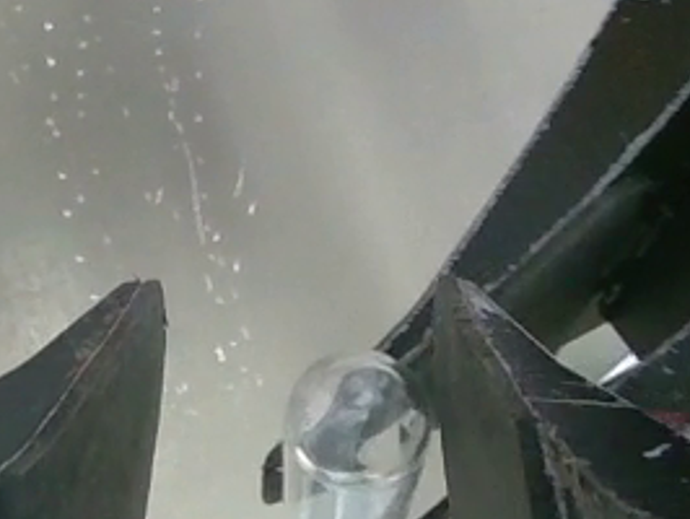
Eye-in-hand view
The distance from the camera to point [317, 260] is 0.404 m.
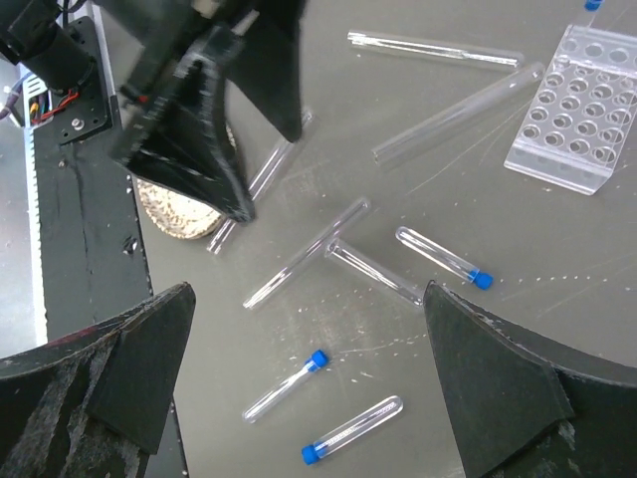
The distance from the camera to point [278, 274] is 0.362 m.
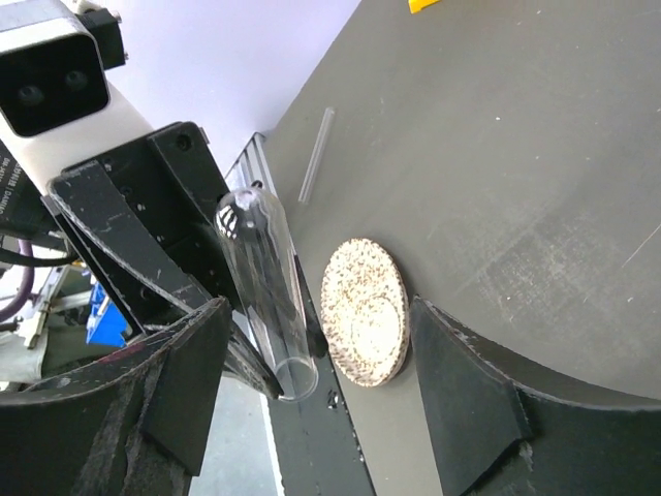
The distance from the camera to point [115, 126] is 0.186 m.
